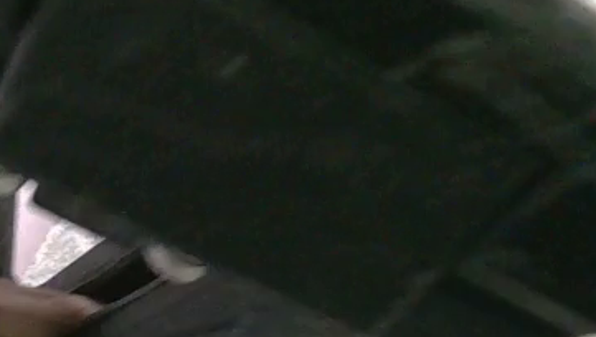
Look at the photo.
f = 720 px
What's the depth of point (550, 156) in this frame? 4.8 cm
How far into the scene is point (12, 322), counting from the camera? 9.9 cm
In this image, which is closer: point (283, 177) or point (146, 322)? point (283, 177)
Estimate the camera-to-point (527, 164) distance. 4.8 cm
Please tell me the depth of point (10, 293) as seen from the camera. 10.2 cm
